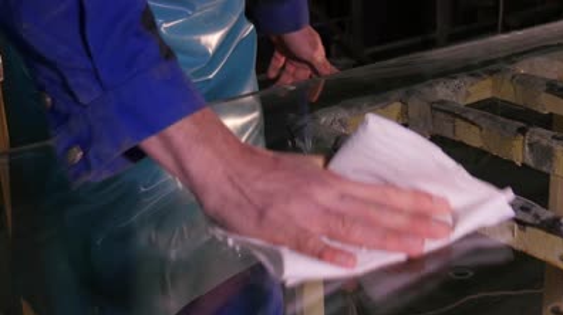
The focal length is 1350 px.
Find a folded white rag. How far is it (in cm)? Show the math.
Location: (403, 170)
Edge pixels: (218, 236), (465, 170)
Apparent size = √((465 − 218)² + (236 − 170)²) = 256 px
True size ≈ 21.0 cm
Depth = focal length × true size ÷ apparent size = 1350 × 21.0 ÷ 256 = 110.7 cm
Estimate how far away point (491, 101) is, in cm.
147.9
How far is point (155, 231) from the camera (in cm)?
116.2
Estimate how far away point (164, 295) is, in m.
1.101
